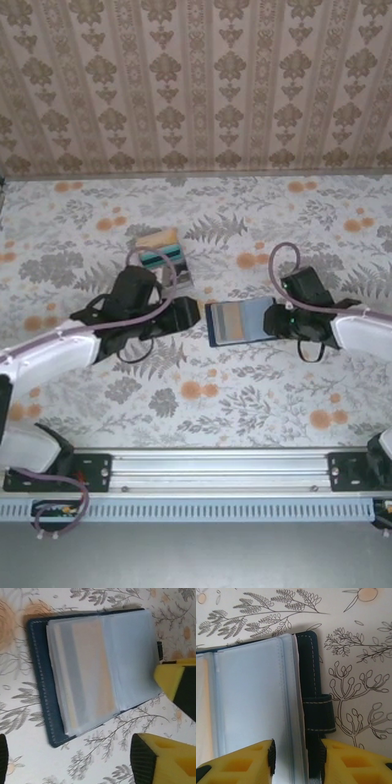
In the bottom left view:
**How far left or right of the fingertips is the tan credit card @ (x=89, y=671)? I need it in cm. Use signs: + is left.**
-2.0

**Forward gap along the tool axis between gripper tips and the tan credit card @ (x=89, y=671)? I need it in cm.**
11.1

